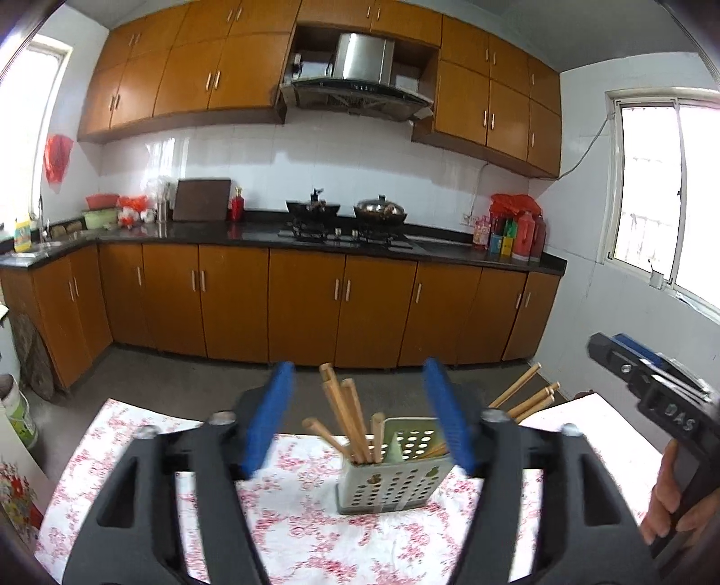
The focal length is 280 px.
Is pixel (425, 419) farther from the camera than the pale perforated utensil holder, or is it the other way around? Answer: pixel (425, 419)
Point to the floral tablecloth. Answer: (306, 522)
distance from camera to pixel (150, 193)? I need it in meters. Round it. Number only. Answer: 1.43
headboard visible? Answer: No
